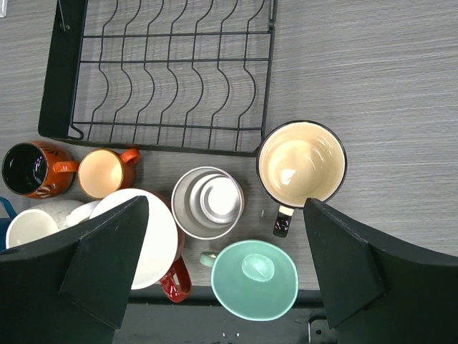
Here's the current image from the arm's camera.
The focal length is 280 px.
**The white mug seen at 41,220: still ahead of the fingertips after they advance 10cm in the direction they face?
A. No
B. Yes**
A

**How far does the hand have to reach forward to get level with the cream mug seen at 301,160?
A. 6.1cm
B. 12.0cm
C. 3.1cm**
B

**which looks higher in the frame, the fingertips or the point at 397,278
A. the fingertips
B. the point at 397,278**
A

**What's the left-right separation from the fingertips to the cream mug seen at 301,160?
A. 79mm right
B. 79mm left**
A

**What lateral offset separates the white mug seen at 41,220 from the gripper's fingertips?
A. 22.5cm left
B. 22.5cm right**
A

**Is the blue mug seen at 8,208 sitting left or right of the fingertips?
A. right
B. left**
B

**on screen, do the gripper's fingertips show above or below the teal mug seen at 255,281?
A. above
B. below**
A

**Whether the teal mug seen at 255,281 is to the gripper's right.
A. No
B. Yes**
B

